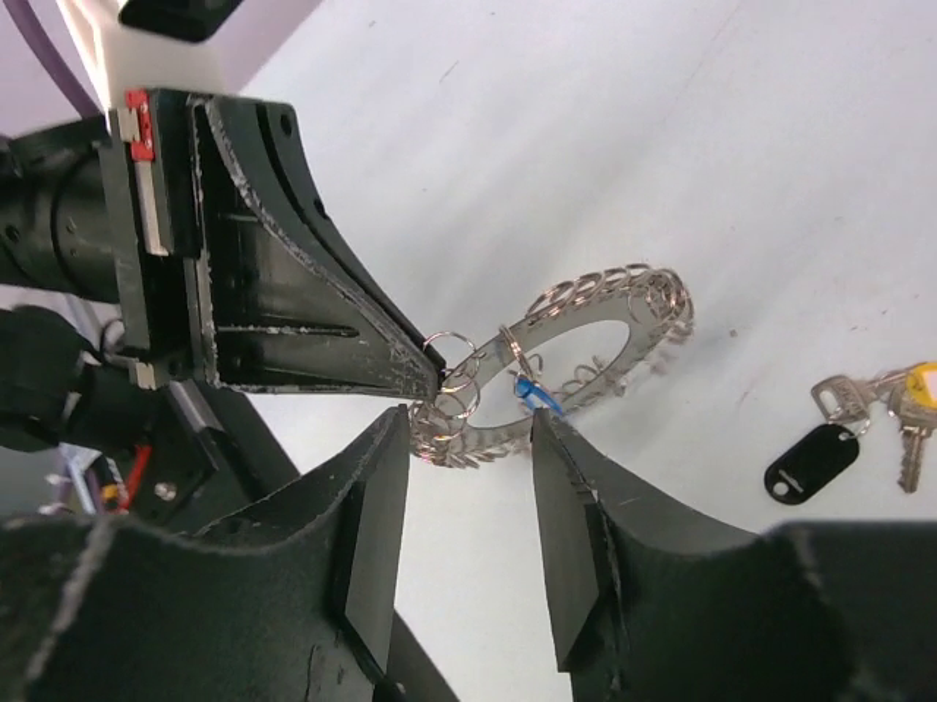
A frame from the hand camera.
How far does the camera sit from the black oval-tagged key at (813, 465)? Approx. 27.2 cm.
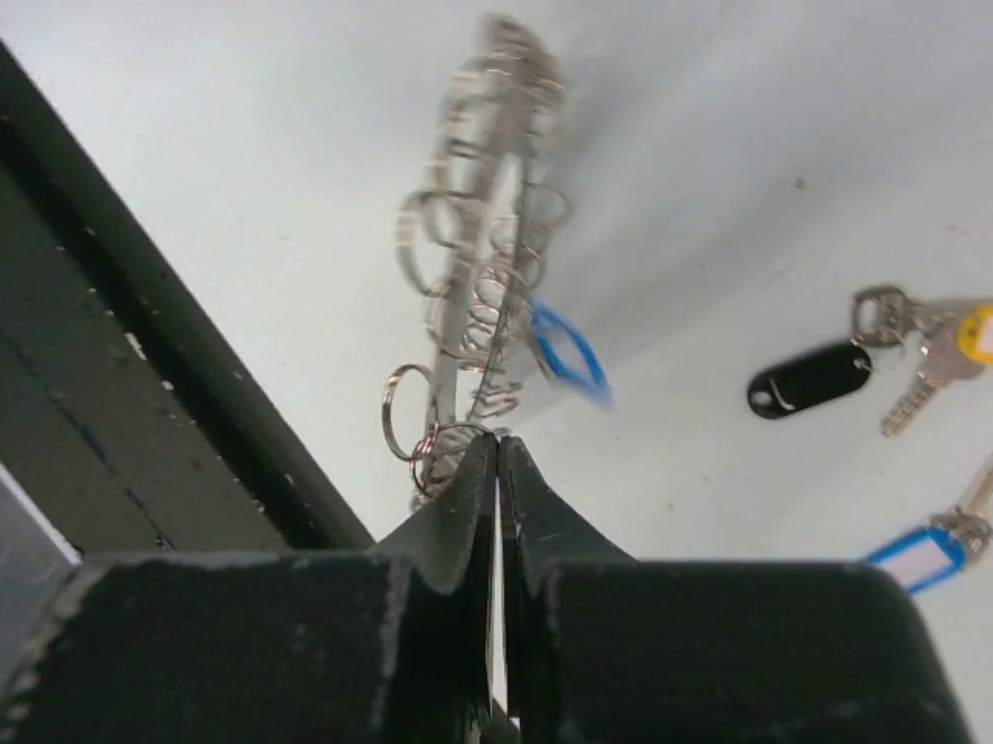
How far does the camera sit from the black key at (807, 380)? Approx. 24.4 cm.
